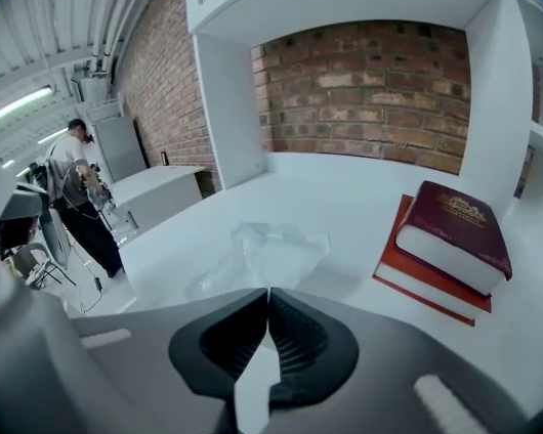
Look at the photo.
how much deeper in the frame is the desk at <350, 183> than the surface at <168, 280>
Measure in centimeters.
24.7cm
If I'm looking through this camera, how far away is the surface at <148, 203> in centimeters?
74.4cm
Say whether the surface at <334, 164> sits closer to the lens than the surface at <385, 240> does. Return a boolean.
false
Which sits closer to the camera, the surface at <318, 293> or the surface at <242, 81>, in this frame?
the surface at <318, 293>
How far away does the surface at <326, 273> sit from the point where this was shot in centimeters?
20.4cm
